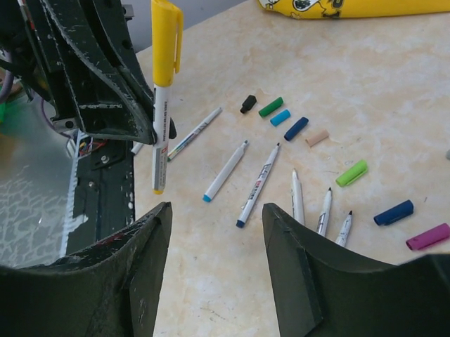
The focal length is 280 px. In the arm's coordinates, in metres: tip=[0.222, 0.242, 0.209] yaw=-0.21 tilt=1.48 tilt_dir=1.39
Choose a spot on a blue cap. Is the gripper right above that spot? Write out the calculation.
Blue cap: at (302, 123)
Going straight down, the gripper lands at: (272, 284)
Offset right in the picture ≈ 0.067 m
Offset up in the picture ≈ 0.213 m
Picture right, in the arm's axes = (cos(yaw), sin(yaw)) = (cos(-0.21), sin(-0.21)) = (0.978, -0.208)
Picture up, in the arm's axes = (-sin(yaw), cos(yaw)) = (0.208, 0.978)
Move = offset right × picture right + offset up × picture up = 0.067 × (0.978, -0.208) + 0.213 × (0.208, 0.978) = (0.110, 0.194) m
Goal = tip + move = (0.222, 0.242) + (0.110, 0.194) = (0.332, 0.436) m
Length of the move = √(0.110² + 0.194²) = 0.223 m
Lined up (within 0.02 m)? 0.223 ≥ 0.02, so no
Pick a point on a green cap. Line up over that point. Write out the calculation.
Green cap: at (360, 168)
Going straight down, the gripper lands at: (272, 284)
Offset right in the picture ≈ 0.121 m
Offset up in the picture ≈ 0.122 m
Picture right, in the arm's axes = (cos(yaw), sin(yaw)) = (cos(-0.21), sin(-0.21)) = (0.978, -0.208)
Picture up, in the arm's axes = (-sin(yaw), cos(yaw)) = (0.208, 0.978)
Move = offset right × picture right + offset up × picture up = 0.121 × (0.978, -0.208) + 0.122 × (0.208, 0.978) = (0.144, 0.094) m
Goal = tip + move = (0.222, 0.242) + (0.144, 0.094) = (0.366, 0.336) m
Length of the move = √(0.144² + 0.094²) = 0.172 m
Lined up already (within 0.02 m)? 0.172 ≥ 0.02, so no
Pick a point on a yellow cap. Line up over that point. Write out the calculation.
Yellow cap: at (166, 14)
Going straight down, the gripper lands at: (272, 284)
Offset right in the picture ≈ -0.002 m
Offset up in the picture ≈ 0.063 m
Picture right, in the arm's axes = (cos(yaw), sin(yaw)) = (cos(-0.21), sin(-0.21)) = (0.978, -0.208)
Picture up, in the arm's axes = (-sin(yaw), cos(yaw)) = (0.208, 0.978)
Move = offset right × picture right + offset up × picture up = -0.002 × (0.978, -0.208) + 0.063 × (0.208, 0.978) = (0.011, 0.062) m
Goal = tip + move = (0.222, 0.242) + (0.011, 0.062) = (0.233, 0.304) m
Length of the move = √(0.011² + 0.062²) = 0.063 m
Lined up already (within 0.02 m)? 0.063 ≥ 0.02, so no
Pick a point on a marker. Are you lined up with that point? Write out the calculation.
Marker: at (256, 189)
Going straight down, the gripper lands at: (272, 284)
Offset right in the picture ≈ -0.008 m
Offset up in the picture ≈ 0.119 m
Picture right, in the arm's axes = (cos(yaw), sin(yaw)) = (cos(-0.21), sin(-0.21)) = (0.978, -0.208)
Picture up, in the arm's axes = (-sin(yaw), cos(yaw)) = (0.208, 0.978)
Move = offset right × picture right + offset up × picture up = -0.008 × (0.978, -0.208) + 0.119 × (0.208, 0.978) = (0.017, 0.118) m
Goal = tip + move = (0.222, 0.242) + (0.017, 0.118) = (0.239, 0.360) m
Length of the move = √(0.017² + 0.118²) = 0.119 m
Lined up (within 0.02 m)? 0.119 ≥ 0.02, so no
